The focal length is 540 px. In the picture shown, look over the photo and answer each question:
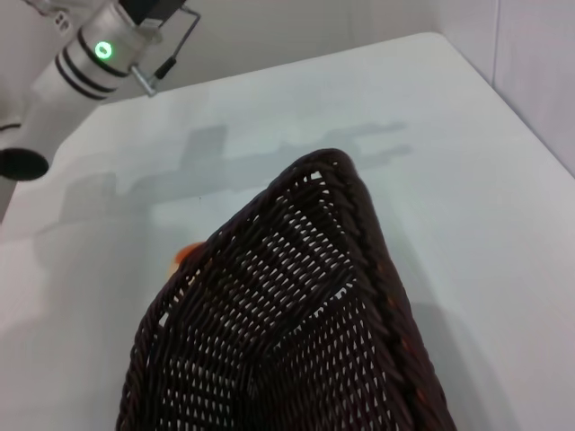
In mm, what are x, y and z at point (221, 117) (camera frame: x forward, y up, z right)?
(747, 137, -99)

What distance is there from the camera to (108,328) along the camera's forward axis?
49.9 cm

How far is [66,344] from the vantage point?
49.5cm

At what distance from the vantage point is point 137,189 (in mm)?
654

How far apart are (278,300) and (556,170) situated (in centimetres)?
32.1

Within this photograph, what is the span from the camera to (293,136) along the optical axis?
0.678m

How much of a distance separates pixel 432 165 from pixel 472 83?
18.1cm

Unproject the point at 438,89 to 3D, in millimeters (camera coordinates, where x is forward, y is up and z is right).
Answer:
(707, 165, 188)

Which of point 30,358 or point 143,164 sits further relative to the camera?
point 143,164

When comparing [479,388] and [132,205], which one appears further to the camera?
[132,205]

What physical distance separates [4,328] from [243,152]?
1.047 ft

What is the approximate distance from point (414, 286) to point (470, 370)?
88 millimetres

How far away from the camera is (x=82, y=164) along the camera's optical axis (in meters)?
0.725

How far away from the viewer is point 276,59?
3.333ft

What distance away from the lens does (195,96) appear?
2.656 ft

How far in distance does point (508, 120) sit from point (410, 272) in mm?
261

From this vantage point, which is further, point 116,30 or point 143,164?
point 143,164

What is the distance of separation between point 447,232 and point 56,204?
0.462m

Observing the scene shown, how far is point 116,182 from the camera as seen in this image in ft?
2.218

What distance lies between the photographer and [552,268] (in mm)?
461

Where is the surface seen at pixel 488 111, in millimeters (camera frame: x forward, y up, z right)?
(649, 125, 231)
